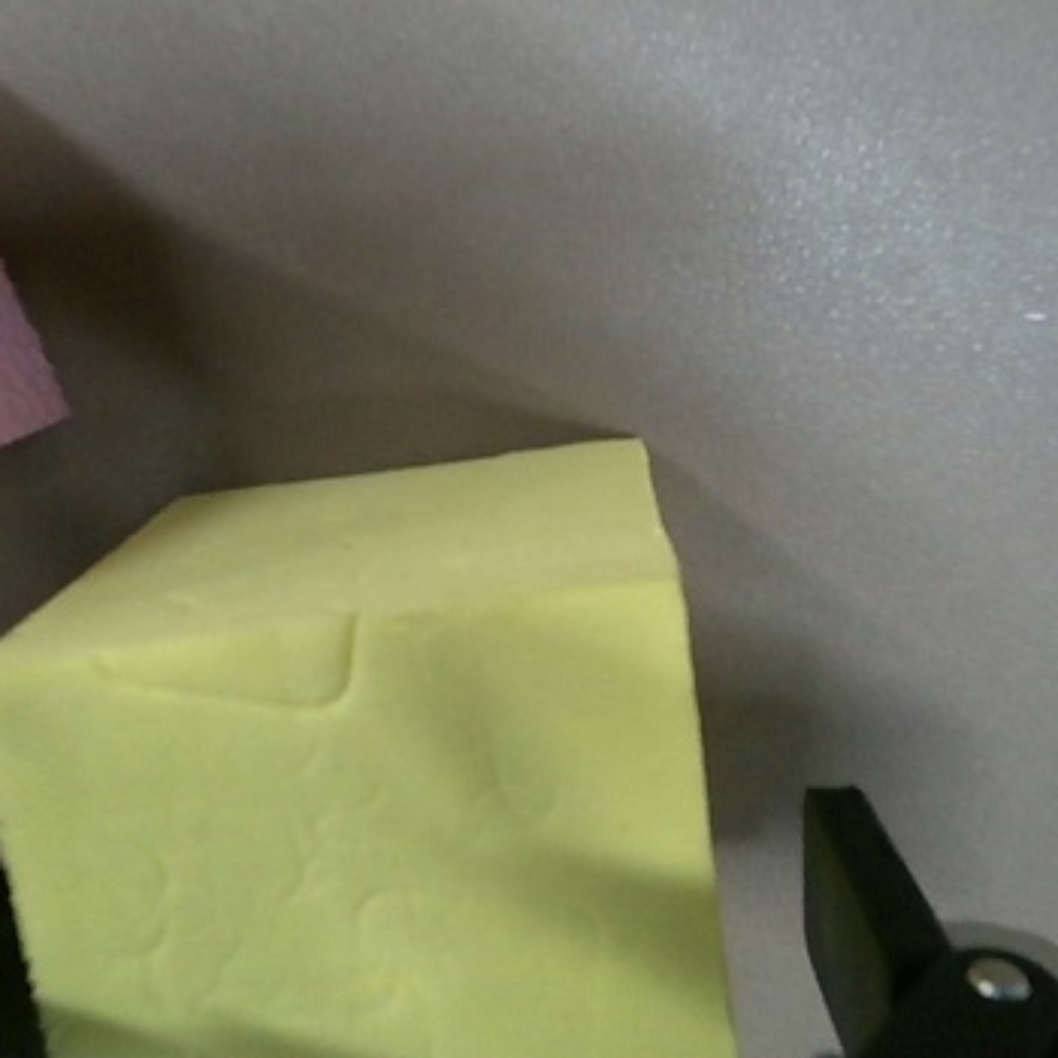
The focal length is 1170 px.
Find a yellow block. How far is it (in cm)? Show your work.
Location: (340, 757)
Edge pixels: (5, 850), (699, 768)
Size in the image = √((699 - 5)² + (850 - 768)²) = 699 px
Real size ≈ 6.0 cm
Depth = focal length × real size / size in the image = 1170 × 6.0 / 699 = 10.0 cm
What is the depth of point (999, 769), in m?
0.160
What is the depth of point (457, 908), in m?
0.099
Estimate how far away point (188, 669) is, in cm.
9.7
